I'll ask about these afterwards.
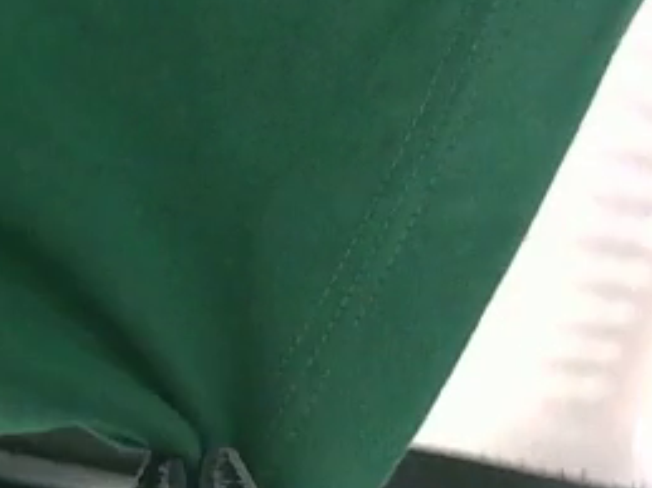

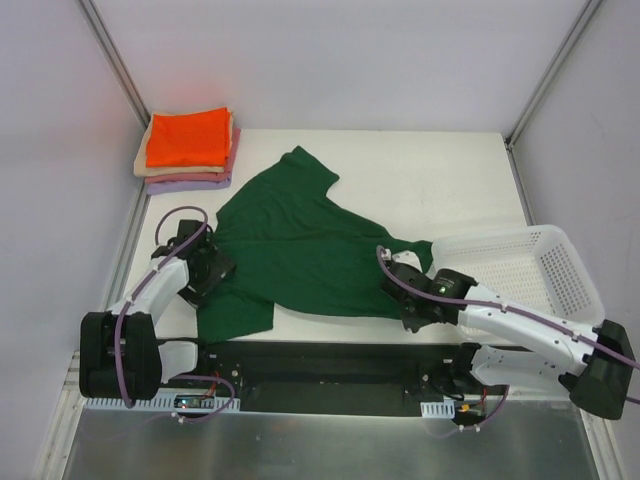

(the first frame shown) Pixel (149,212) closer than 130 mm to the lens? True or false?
False.
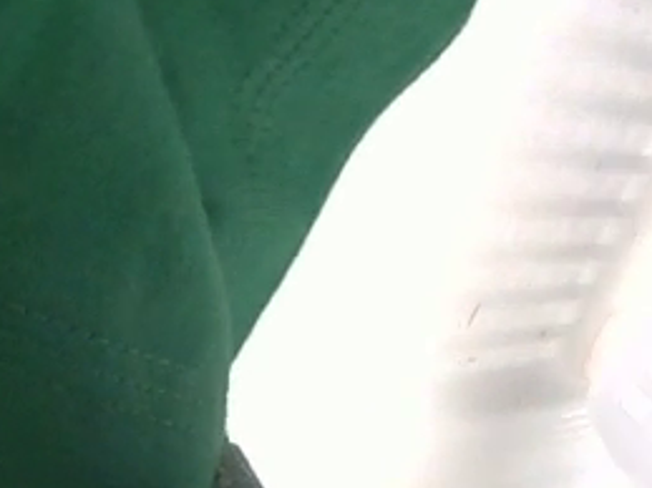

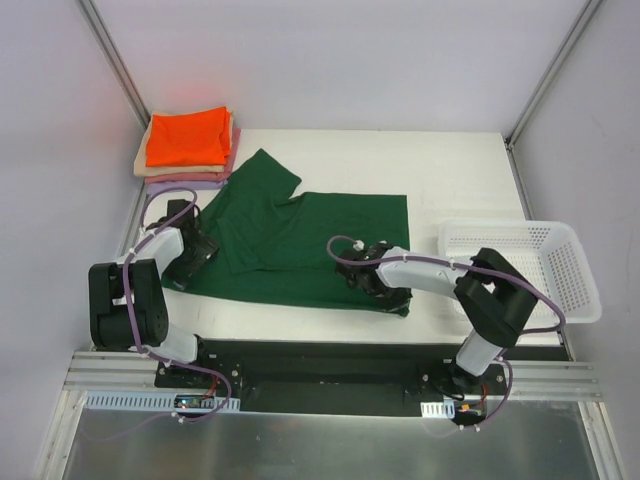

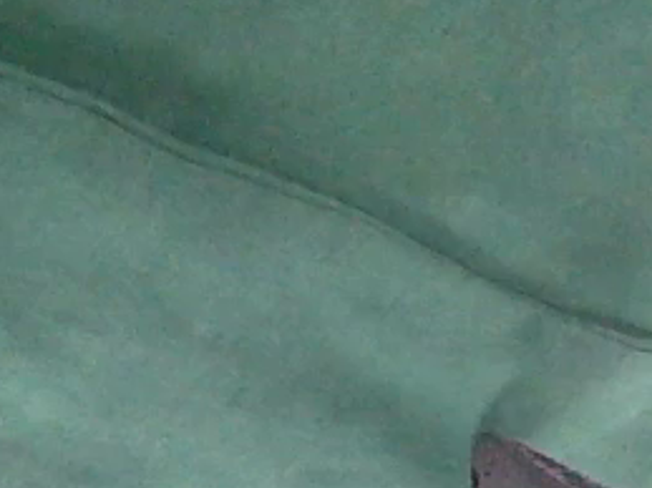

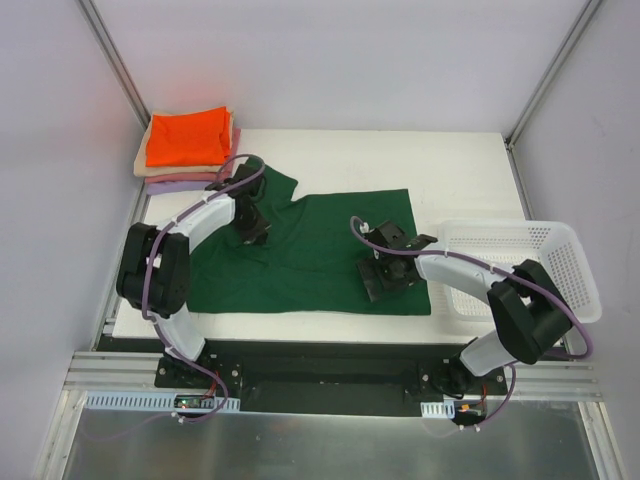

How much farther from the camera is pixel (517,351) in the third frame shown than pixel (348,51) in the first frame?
38 mm.
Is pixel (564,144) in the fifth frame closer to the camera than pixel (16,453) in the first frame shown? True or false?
True.
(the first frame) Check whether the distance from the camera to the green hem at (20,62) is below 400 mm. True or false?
True.
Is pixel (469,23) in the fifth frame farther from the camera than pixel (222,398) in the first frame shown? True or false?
False.
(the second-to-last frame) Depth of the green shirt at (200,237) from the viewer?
Roughly 132 mm.
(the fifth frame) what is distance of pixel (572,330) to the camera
Roughly 145 mm.
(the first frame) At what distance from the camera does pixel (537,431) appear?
Roughly 253 mm.
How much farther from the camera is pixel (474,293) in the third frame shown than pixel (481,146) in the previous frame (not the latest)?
71 mm.
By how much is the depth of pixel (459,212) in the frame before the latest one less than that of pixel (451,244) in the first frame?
59 mm.
